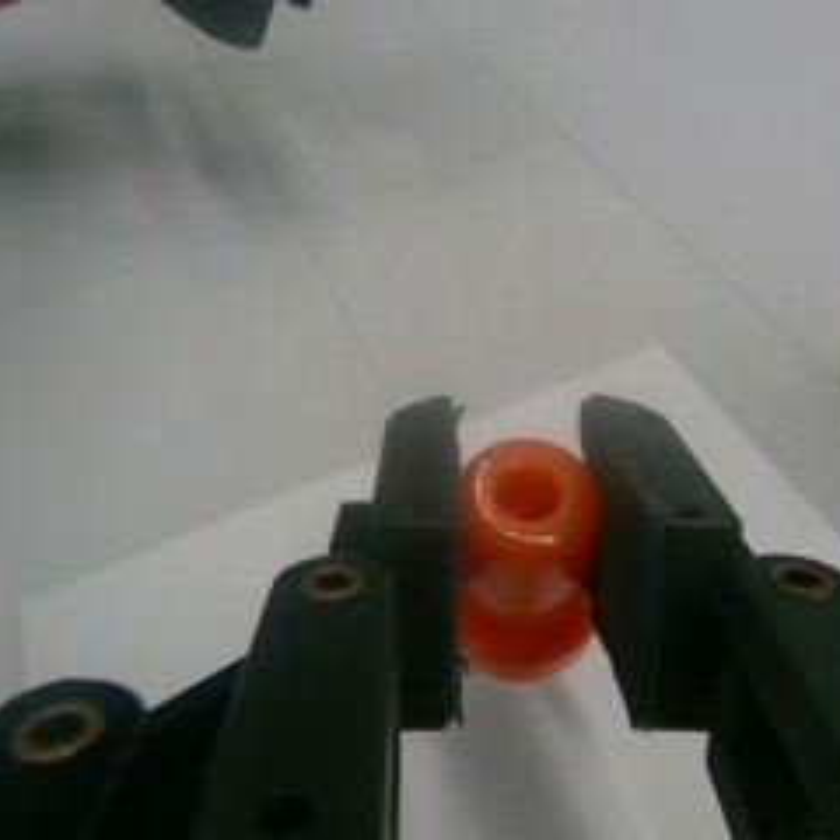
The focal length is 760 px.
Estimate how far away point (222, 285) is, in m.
0.215
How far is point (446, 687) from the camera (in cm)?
7.4
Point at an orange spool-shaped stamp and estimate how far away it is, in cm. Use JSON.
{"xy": [530, 495], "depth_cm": 9.1}
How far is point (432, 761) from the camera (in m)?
0.126
